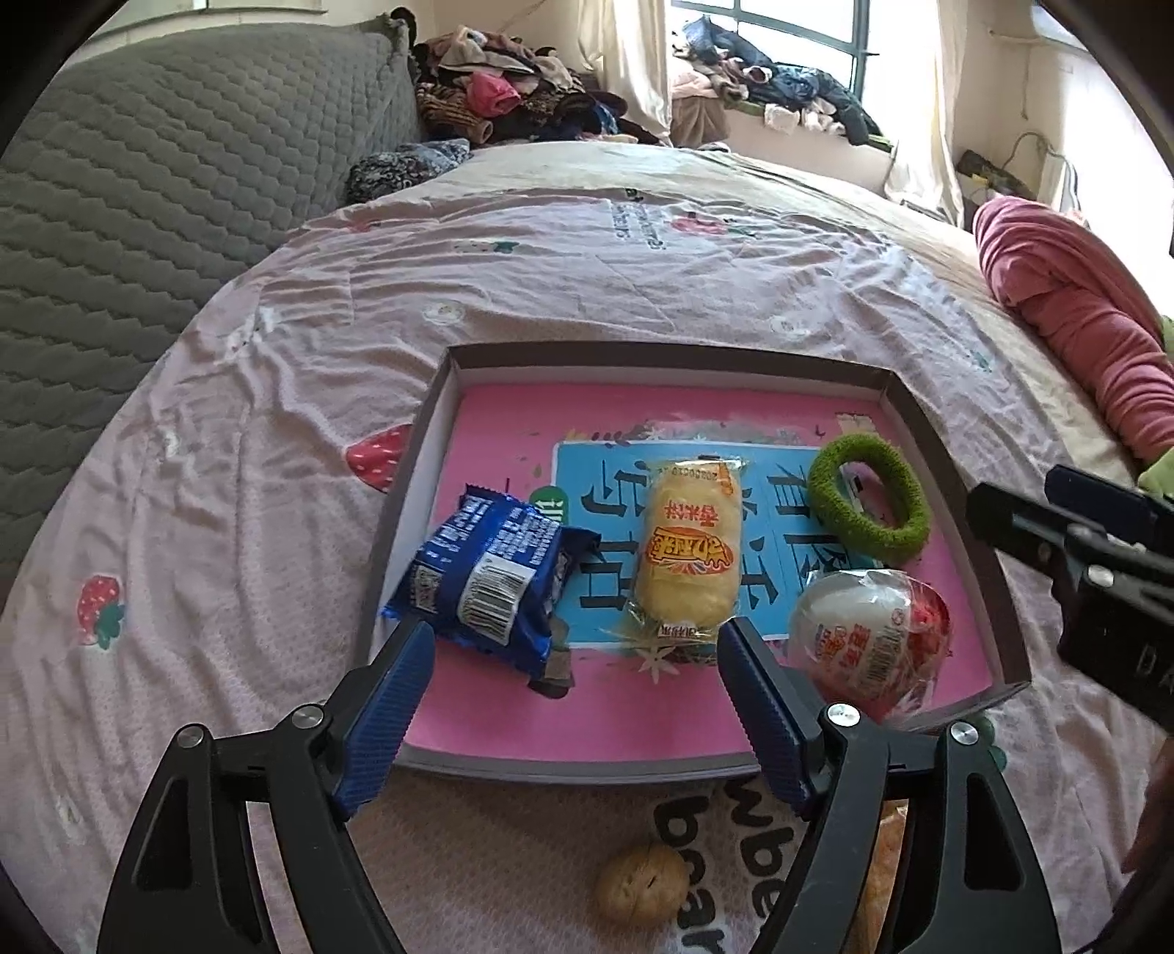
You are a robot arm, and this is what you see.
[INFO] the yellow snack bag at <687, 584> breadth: 0.04 m
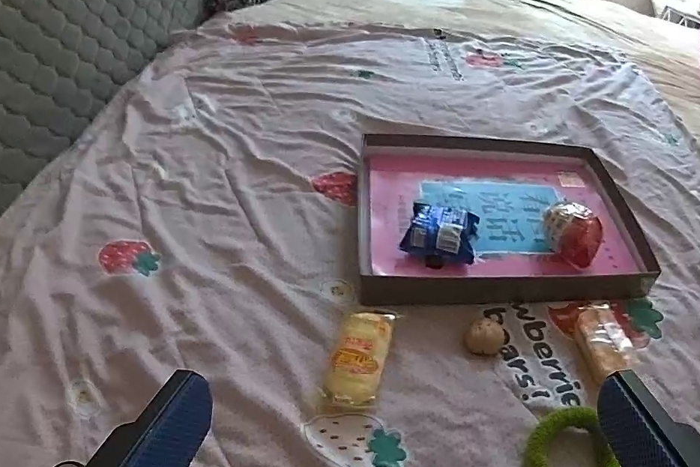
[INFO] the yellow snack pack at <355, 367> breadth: 0.04 m
